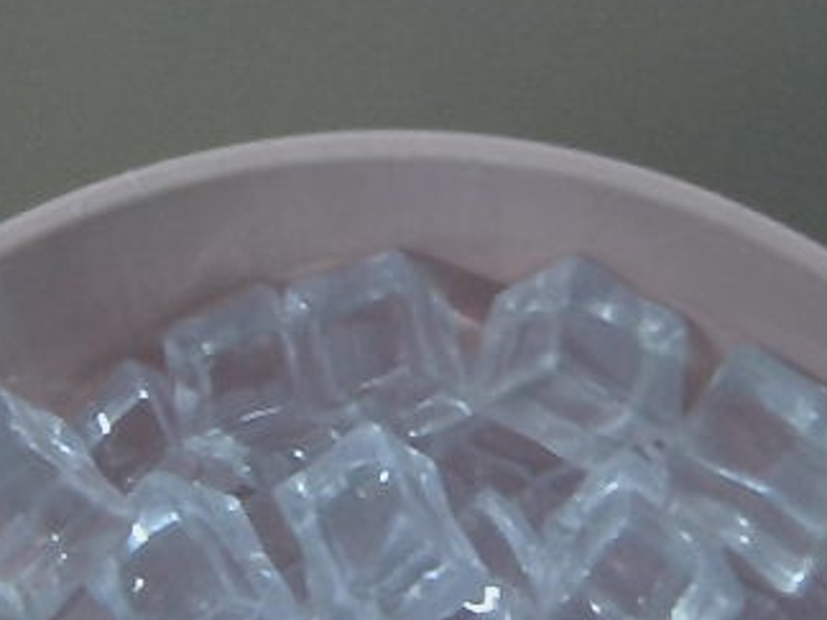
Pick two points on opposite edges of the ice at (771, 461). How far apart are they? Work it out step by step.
True size ≈ 2.6 cm
Edges: (722, 536), (823, 386)
Apparent size = √((823 - 722)² + (536 - 386)²) = 181 px
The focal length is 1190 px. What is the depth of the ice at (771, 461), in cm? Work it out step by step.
Distance = focal length · true size / apparent size = 1190 · 2.6 / 181 = 17.1 cm
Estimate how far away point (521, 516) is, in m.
0.178
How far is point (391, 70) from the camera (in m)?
0.249
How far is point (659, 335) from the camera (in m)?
0.172
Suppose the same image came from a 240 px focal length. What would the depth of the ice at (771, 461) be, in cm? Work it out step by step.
Distance = focal length · true size / apparent size = 240 · 2.6 / 181 = 3.4 cm
